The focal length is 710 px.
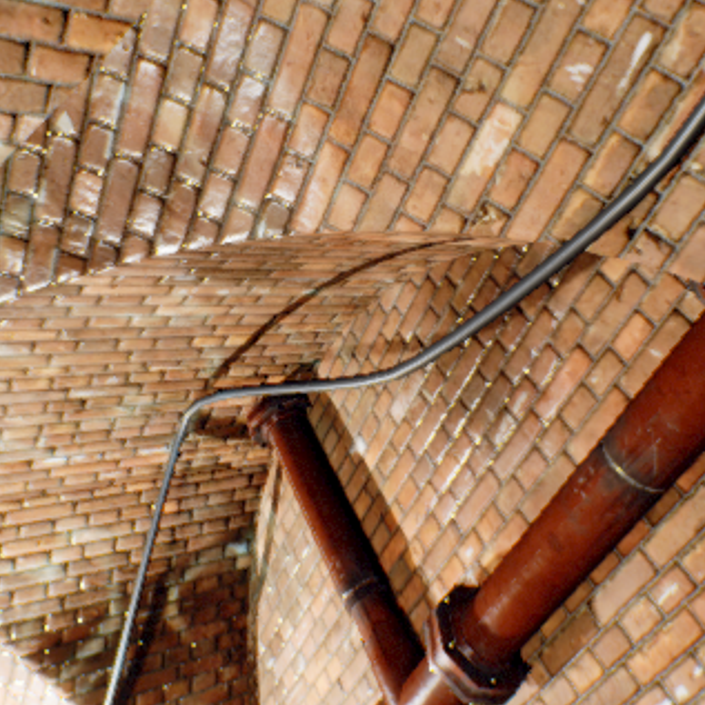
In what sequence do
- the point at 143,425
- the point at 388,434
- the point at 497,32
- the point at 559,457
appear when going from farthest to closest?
the point at 143,425 → the point at 388,434 → the point at 559,457 → the point at 497,32

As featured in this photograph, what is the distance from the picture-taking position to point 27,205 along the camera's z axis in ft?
7.09

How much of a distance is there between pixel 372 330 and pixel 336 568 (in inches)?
41.3

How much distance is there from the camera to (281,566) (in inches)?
162

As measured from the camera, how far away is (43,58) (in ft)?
5.95

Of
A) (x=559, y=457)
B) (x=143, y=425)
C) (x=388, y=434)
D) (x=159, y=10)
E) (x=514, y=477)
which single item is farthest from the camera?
(x=143, y=425)

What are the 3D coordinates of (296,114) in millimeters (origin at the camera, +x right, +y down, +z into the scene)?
(-152, -658, 1887)

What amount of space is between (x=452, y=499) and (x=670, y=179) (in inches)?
65.7

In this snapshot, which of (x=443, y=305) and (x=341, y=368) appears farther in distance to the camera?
(x=341, y=368)

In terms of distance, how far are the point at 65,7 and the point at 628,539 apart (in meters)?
2.18

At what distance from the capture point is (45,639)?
12.5 ft

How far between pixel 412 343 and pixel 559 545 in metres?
1.10

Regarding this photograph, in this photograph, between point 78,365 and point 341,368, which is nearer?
point 78,365

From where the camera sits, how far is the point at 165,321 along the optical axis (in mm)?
2876

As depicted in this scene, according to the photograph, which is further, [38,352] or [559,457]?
[38,352]

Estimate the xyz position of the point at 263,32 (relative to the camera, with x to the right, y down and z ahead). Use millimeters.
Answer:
(-233, -845, 1779)

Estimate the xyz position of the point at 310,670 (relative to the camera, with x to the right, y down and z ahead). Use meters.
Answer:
(-0.21, 1.59, 3.88)

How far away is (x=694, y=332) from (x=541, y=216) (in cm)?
49

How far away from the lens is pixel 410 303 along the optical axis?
120 inches

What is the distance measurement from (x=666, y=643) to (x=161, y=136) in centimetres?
206

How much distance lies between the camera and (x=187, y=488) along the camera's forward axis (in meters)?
3.93

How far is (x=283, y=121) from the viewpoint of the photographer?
1.91m

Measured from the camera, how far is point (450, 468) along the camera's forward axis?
289cm
